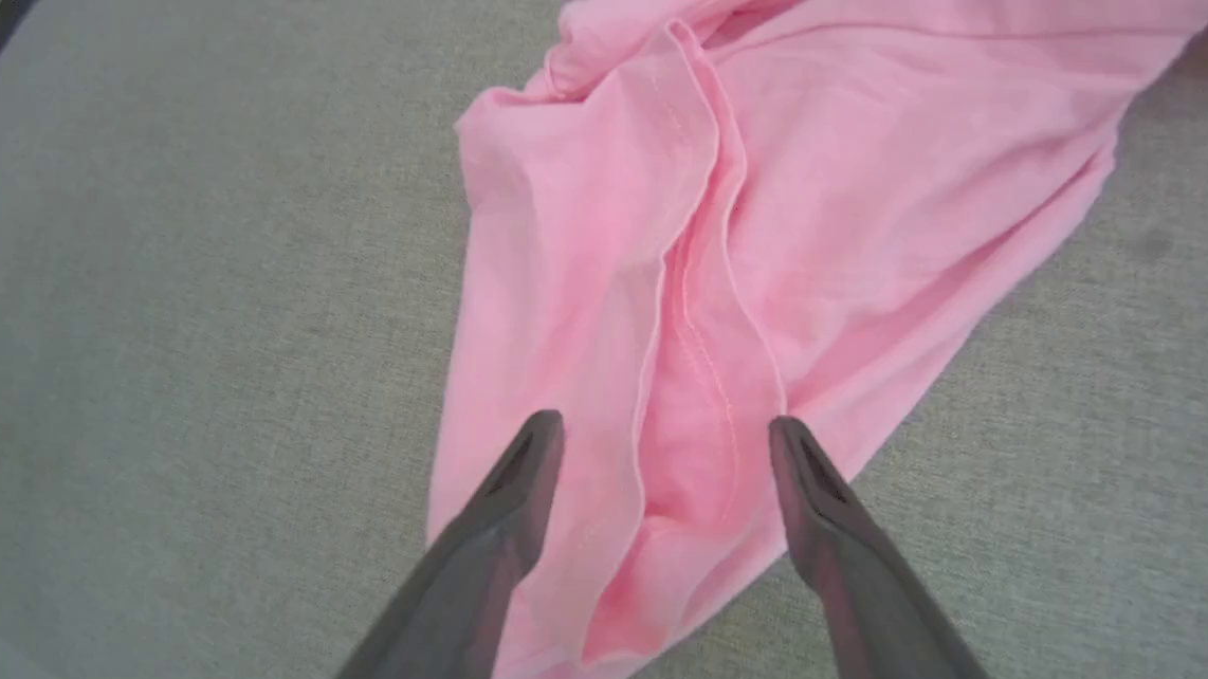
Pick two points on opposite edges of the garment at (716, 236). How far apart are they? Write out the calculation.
Physical span ≈ 14.3 cm
Endpoints: (535, 76), (909, 407)
Span in pixels = √((909 - 535)² + (407 - 76)²) = 499 px
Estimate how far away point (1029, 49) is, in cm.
12.3
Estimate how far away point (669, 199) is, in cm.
13.4
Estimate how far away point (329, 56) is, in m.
0.23
